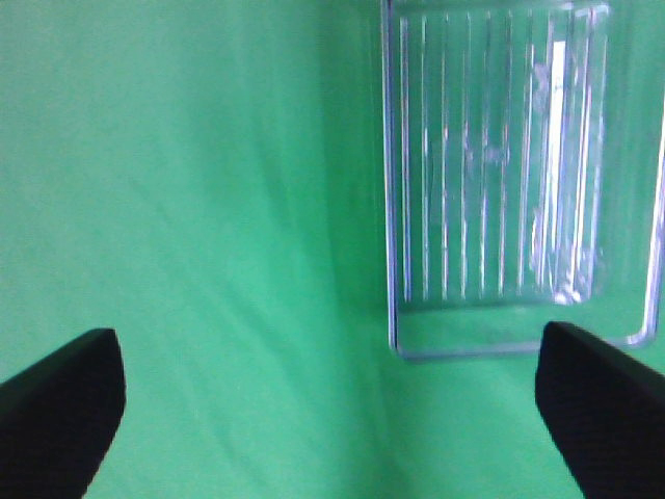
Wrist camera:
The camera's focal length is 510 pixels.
Estimate how far from the lens pixel (x=253, y=42) is. Use cm. Return JSON. -> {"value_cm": 27.0}
Estimate how far from the lens pixel (x=585, y=111) is. Use cm. Return JSON. -> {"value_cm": 28.7}
Estimate how far from the lens pixel (x=267, y=231) is. Use cm. Return JSON. -> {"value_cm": 29.4}
